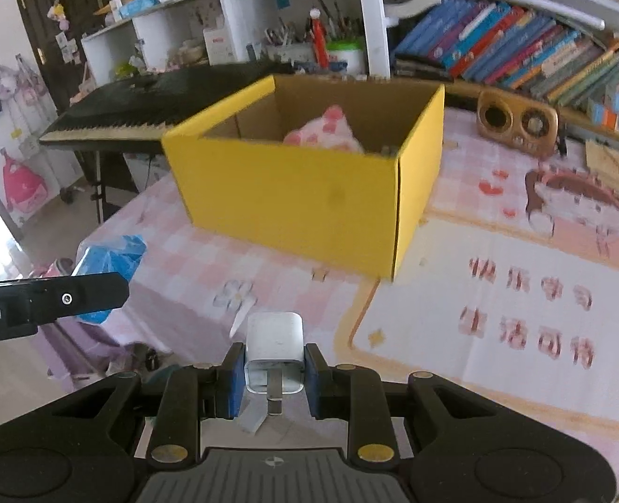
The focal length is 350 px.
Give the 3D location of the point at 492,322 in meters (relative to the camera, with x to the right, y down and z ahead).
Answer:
(0.153, 0.056, 0.258)

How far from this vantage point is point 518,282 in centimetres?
28.5

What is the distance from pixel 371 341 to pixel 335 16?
2.965 ft

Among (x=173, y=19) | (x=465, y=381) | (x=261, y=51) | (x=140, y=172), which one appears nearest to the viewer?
(x=465, y=381)

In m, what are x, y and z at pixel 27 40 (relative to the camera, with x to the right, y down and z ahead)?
(-1.862, -1.508, 1.467)

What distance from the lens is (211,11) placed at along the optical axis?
0.996 metres

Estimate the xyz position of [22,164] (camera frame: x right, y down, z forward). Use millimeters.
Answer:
(-1940, -636, 1754)

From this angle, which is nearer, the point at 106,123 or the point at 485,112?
the point at 485,112

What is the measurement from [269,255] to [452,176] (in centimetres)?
26.1

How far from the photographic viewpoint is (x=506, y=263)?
0.304 m

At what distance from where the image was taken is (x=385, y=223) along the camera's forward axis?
0.863 feet

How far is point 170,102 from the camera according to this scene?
0.755 meters

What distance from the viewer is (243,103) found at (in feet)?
1.348

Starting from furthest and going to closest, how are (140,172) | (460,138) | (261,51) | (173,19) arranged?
(140,172) → (173,19) → (261,51) → (460,138)

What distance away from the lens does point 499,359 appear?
0.233 metres

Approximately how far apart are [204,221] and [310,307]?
0.167 m

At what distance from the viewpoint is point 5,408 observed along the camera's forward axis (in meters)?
0.935

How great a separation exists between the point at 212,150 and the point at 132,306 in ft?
0.771

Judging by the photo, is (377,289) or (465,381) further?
(377,289)

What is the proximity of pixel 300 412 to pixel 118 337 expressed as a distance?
0.426m

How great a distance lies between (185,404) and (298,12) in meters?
1.109

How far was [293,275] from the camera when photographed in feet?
1.053
